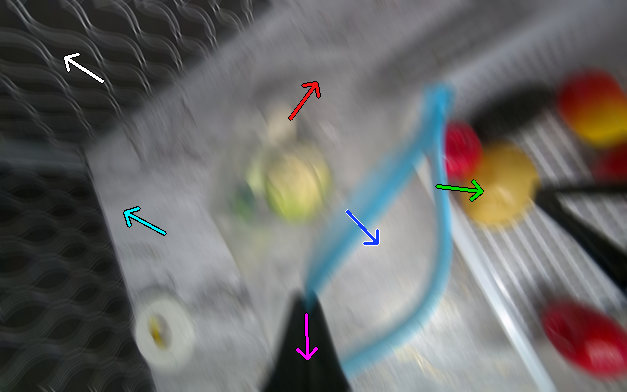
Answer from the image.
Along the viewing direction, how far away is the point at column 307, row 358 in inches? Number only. 2.6
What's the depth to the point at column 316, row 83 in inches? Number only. 13.9
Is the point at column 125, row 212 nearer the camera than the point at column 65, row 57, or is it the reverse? point at column 65, row 57
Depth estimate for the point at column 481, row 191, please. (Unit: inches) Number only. 9.7
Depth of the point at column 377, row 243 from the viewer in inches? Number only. 12.6
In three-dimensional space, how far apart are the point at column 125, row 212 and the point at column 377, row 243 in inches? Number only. 18.7
